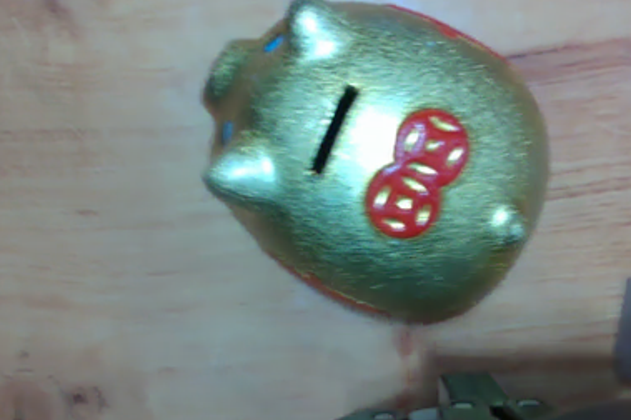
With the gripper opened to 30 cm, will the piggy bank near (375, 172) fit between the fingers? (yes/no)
Yes
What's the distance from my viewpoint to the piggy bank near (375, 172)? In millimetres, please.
Estimated at 283 mm.
